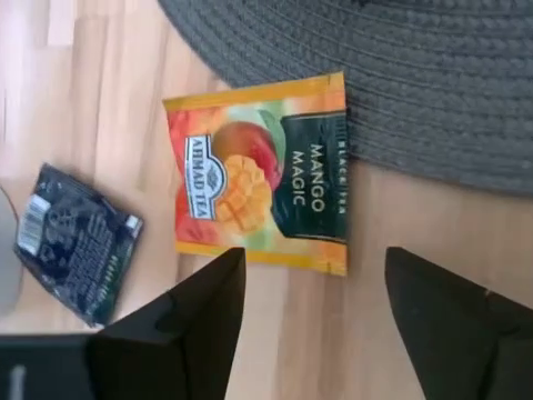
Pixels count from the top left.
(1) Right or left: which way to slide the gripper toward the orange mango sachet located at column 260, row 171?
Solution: Left
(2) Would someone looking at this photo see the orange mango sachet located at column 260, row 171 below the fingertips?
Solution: No
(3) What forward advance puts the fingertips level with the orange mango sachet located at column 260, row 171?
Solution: 3.0 cm
